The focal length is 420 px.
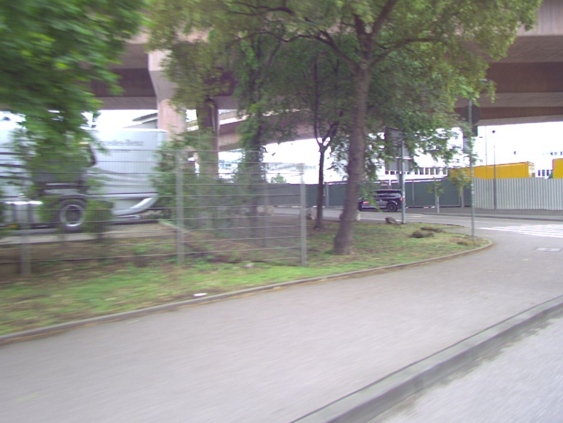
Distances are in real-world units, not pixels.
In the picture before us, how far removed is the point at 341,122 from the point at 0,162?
38.1 ft

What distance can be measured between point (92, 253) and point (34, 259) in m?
0.90

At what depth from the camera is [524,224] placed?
21038 mm

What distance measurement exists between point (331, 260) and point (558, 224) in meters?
16.5

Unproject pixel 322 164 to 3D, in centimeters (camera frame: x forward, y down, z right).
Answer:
(1811, -194, 174)

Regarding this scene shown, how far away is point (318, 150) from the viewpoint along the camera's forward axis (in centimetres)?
1563

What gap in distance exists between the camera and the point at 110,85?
19.0 ft

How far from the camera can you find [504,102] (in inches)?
1730

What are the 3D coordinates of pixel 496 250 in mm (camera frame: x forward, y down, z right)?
(10791, 912, 5244)

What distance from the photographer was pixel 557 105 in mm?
48225

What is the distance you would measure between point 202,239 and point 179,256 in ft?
1.86

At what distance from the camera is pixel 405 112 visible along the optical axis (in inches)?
598

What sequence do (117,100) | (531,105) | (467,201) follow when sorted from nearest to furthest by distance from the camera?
(467,201) < (117,100) < (531,105)

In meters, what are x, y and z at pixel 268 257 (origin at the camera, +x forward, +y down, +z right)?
(8.20, 0.86, -0.27)

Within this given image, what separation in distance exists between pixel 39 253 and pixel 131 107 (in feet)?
135

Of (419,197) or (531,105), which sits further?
(531,105)

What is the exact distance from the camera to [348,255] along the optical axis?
9.85 metres

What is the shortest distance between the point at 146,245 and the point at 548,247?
10.2 m

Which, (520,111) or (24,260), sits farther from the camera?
(520,111)

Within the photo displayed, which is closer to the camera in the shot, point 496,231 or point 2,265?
point 2,265

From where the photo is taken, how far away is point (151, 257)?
24.3 feet

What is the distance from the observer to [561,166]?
3790 centimetres

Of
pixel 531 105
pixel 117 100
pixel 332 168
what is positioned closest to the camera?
pixel 332 168
